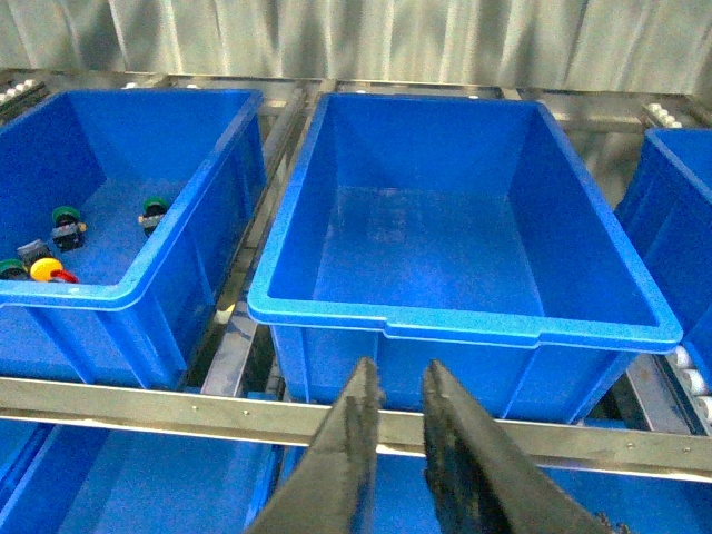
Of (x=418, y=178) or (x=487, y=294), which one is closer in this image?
(x=487, y=294)

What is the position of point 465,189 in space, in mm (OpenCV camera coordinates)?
(201, -152, 812)

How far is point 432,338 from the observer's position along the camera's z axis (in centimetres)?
34.1

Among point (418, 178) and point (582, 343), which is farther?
point (418, 178)

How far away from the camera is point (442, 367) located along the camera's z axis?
92 millimetres

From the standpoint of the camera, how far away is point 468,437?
0.072 m

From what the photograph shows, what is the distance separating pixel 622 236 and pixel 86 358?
55.6cm

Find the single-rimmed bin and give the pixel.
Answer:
(467, 323)

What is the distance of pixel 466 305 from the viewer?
0.593 metres

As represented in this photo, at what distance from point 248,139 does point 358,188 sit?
23.6 cm

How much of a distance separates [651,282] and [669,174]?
0.932 ft

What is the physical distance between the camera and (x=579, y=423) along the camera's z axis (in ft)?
1.473

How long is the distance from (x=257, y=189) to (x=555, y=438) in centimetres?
54.6

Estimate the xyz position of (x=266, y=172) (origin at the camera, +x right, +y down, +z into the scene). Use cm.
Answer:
(-14.7, -16.6, 73.7)

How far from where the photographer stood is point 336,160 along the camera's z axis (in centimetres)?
80.3

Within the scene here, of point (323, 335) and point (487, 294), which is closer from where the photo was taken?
point (323, 335)

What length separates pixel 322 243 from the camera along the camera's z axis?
2.217 feet

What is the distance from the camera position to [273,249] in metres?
0.431
